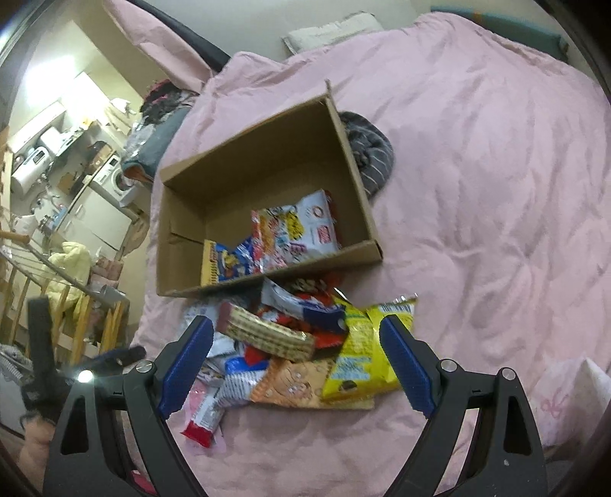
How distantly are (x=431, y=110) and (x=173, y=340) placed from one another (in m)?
0.61

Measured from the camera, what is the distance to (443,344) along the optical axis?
16.9 cm

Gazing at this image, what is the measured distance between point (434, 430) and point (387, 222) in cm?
26.0

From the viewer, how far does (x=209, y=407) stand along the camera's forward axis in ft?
0.71

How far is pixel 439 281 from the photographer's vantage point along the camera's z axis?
0.21 metres

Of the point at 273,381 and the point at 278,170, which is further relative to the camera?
the point at 278,170

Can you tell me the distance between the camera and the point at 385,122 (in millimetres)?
371

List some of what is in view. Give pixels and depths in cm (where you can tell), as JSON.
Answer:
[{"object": "pink quilted bed cover", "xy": [477, 191], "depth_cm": 22.1}, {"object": "yellow bag", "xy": [362, 351], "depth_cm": 16.2}, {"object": "open brown cardboard box", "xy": [267, 183], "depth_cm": 35.8}, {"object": "orange packet", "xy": [294, 386], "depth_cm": 18.1}, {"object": "clear wrapper", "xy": [265, 336]}]

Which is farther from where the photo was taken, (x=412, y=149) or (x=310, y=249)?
(x=412, y=149)

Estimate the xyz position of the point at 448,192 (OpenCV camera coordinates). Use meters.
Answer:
(0.194, -0.079, 0.246)

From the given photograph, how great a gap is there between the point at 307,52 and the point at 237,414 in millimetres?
1331

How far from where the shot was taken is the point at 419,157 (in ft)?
0.96

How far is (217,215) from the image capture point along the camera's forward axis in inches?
15.36

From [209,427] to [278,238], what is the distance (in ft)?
0.80

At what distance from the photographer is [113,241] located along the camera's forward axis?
80.02 inches

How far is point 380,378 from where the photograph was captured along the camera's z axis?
0.15m

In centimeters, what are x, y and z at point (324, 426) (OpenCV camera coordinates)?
(2.6, 16.1, 17.6)

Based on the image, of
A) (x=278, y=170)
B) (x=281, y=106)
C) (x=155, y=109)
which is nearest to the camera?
(x=278, y=170)
